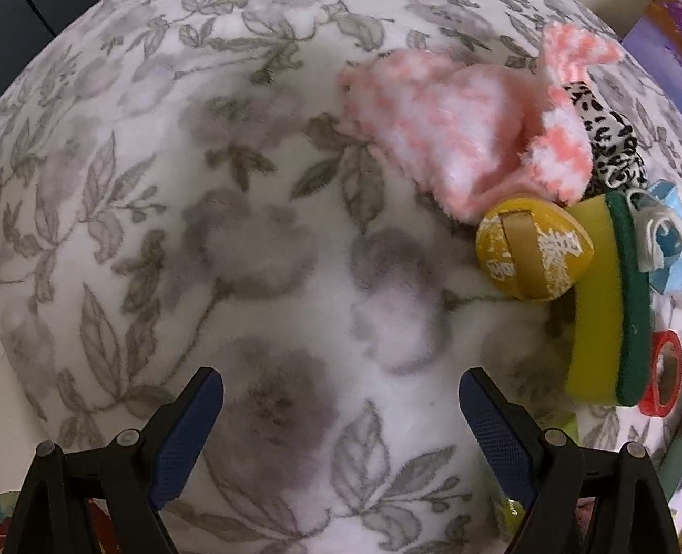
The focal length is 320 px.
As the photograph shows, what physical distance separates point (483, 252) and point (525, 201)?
3.2 centimetres

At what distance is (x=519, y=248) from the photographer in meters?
0.118

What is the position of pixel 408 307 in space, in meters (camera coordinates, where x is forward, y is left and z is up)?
(0.138, -0.029, -0.013)

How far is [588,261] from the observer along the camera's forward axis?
0.334ft

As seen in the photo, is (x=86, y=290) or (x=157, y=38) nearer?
(x=86, y=290)

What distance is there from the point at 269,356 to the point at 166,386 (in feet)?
0.175

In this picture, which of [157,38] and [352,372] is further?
[157,38]

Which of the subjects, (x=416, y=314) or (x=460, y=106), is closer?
(x=460, y=106)

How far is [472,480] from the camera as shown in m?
0.124

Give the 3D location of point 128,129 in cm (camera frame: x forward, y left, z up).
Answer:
(15.4, 13.2, 9.3)

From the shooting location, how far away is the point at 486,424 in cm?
8.6

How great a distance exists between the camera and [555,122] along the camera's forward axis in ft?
0.266

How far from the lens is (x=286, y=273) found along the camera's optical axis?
14.0cm

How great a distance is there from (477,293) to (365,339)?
0.057 metres

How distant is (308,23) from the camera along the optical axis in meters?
0.167

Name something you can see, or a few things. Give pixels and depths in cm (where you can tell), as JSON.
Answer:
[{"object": "pink-and-white sock", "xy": [461, 133], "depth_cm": 11.7}, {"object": "leopard-print scrap", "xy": [609, 133]}, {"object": "yellow ball", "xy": [535, 254], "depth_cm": 11.4}, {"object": "blanket", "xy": [246, 217], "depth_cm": 14.4}]

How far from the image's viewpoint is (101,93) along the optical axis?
0.530 feet

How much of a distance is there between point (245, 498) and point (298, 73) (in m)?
0.227
